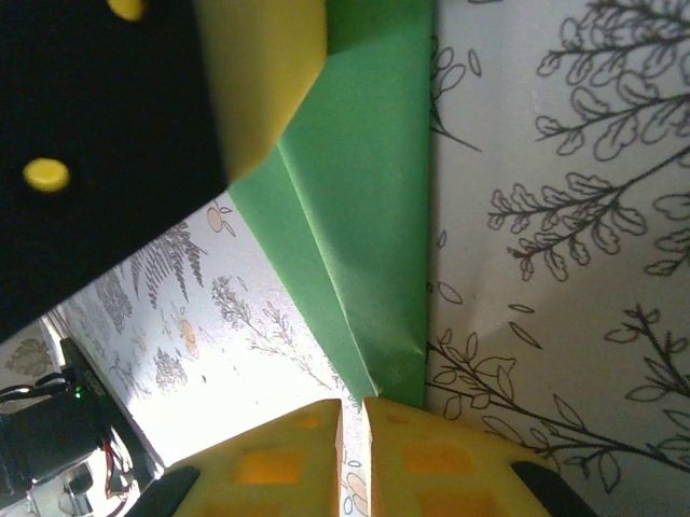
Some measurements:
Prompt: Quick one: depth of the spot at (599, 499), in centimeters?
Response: About 6.5 centimeters.

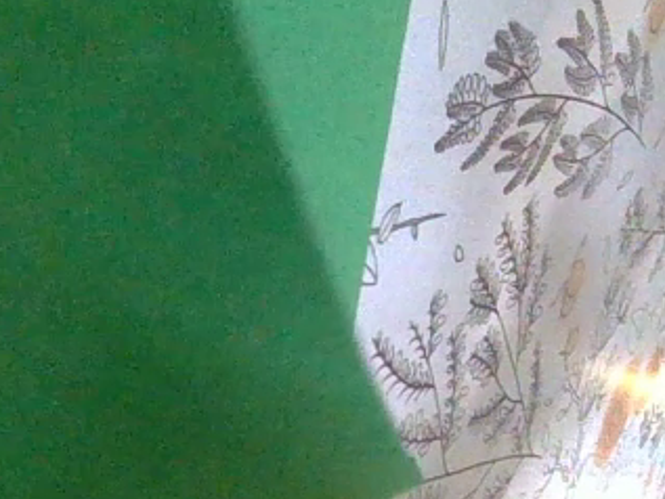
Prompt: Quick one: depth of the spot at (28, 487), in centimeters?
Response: About 6.3 centimeters.

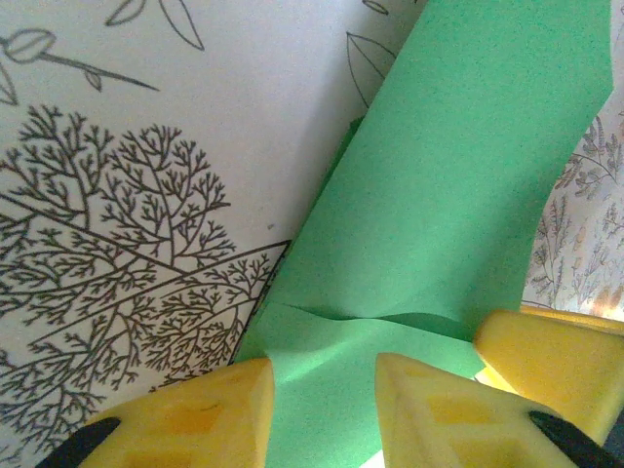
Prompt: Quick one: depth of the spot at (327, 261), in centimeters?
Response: About 9.2 centimeters.

